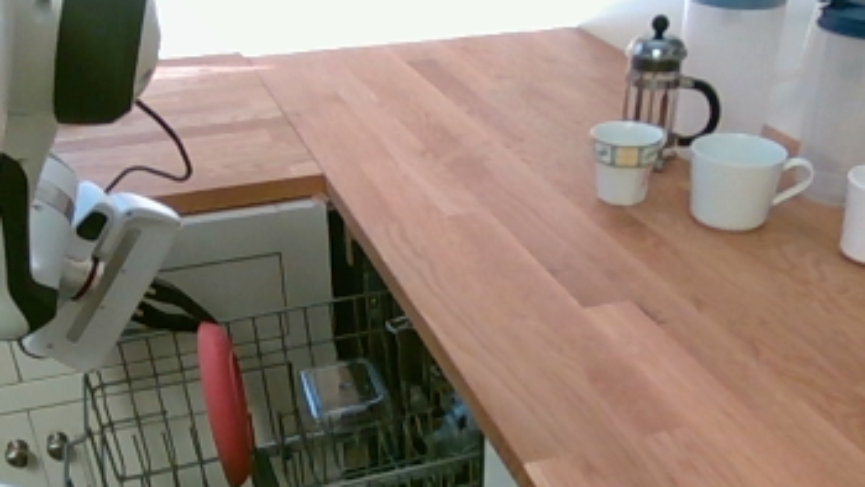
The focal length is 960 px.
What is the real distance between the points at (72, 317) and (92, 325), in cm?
2.2
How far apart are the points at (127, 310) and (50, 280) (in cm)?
19.7
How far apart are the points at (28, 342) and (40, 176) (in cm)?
23.5
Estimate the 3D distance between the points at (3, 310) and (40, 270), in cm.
4.8
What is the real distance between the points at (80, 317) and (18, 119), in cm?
35.5
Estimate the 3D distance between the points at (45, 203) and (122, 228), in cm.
14.8
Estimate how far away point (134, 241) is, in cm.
100.2
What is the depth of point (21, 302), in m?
0.81
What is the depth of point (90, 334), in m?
1.03
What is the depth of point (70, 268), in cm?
95.6
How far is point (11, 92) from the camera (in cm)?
66.3
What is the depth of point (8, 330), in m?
0.83
